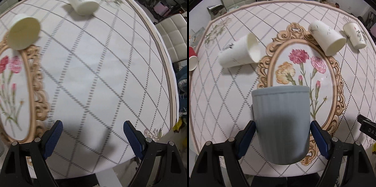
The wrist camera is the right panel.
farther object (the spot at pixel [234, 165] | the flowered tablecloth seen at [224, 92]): The flowered tablecloth seen at [224, 92].
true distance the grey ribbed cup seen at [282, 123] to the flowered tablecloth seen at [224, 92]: 18.6 cm.
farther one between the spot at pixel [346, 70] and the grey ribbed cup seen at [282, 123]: The spot at pixel [346, 70].
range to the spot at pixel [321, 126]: 17.9 cm.
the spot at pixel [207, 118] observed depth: 18.6 cm.
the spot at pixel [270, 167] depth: 16.8 cm.
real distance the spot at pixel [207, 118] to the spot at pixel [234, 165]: 24.1 cm.
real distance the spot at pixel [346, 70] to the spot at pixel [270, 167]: 33.4 cm.
